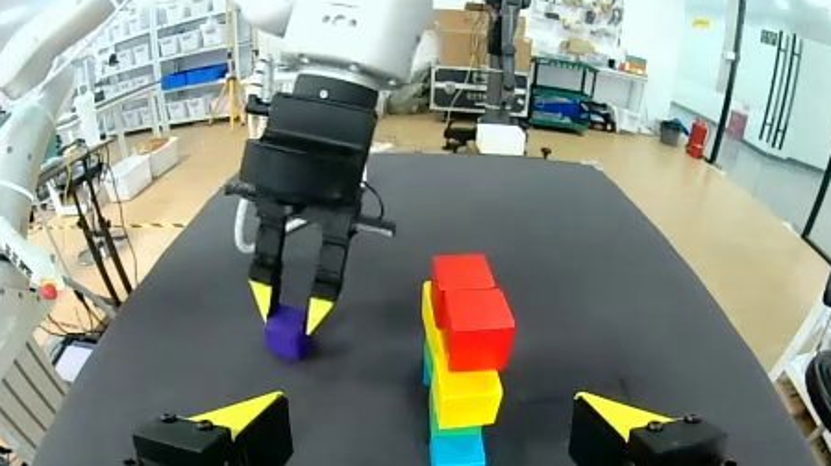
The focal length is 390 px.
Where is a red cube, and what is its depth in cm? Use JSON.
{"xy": [480, 331], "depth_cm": 17.8}
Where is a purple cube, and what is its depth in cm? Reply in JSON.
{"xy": [287, 341], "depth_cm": 28.6}
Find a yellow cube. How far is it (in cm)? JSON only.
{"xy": [467, 396], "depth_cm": 18.2}
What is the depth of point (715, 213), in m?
2.43
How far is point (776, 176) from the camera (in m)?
2.68
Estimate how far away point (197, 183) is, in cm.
234.8
